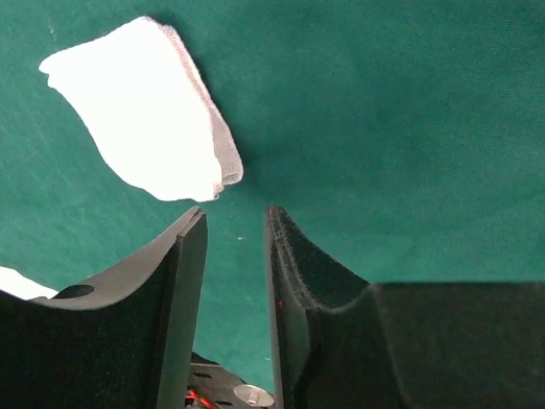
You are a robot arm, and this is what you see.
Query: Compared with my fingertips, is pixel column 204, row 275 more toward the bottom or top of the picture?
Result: Bottom.
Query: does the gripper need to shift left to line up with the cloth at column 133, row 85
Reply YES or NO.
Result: YES.
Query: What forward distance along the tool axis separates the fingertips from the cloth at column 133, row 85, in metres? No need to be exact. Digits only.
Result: 0.04
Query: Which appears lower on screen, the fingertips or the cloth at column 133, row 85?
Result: The fingertips.
